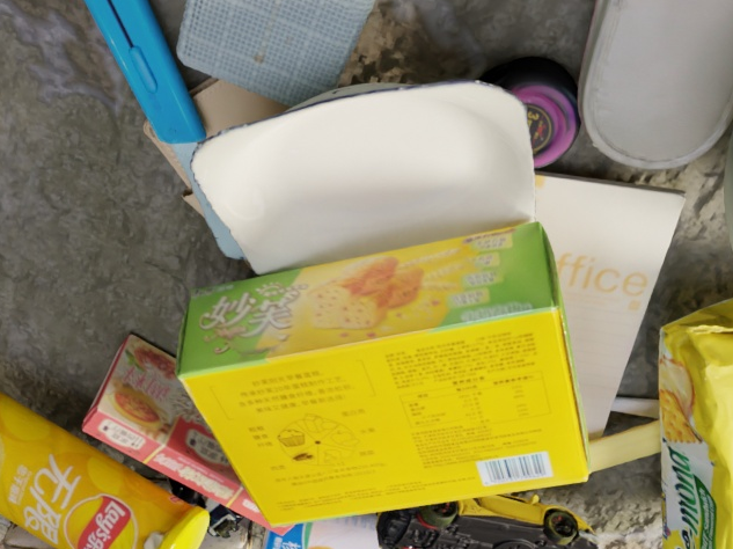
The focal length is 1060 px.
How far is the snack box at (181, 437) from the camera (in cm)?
70.6
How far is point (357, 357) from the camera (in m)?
0.59
